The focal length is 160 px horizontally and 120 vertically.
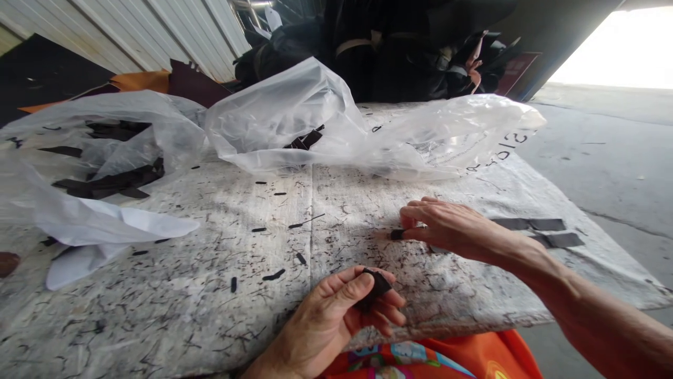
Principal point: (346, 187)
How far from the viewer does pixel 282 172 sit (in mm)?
296

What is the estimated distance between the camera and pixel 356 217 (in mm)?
259

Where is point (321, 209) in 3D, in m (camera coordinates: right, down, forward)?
(-0.040, 0.047, 0.264)

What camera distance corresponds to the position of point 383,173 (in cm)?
29.5

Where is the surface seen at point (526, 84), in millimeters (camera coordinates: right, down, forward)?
(1778, -1352, 1619)

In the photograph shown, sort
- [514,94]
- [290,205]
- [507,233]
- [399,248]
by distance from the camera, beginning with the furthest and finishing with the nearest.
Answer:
[514,94], [290,205], [399,248], [507,233]

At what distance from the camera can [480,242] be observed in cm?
15.2

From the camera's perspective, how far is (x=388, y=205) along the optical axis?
0.894 feet

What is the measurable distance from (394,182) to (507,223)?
0.19 m

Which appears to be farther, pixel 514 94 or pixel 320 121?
pixel 514 94

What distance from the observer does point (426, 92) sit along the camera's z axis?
50.8cm

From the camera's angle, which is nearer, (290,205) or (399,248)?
(399,248)

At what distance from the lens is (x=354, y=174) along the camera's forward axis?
317mm

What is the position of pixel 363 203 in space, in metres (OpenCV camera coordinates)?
(0.028, 0.036, 0.274)

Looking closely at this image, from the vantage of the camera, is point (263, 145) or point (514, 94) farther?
point (514, 94)

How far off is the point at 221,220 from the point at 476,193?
1.395 feet

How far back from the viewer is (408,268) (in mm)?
220

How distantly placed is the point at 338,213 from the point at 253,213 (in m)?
0.13

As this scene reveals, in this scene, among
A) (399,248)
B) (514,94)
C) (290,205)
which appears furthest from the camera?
(514,94)

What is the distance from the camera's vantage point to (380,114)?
46.5cm

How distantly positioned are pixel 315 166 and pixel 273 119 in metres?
0.12

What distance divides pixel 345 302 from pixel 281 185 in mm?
235

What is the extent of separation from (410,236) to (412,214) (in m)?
0.05
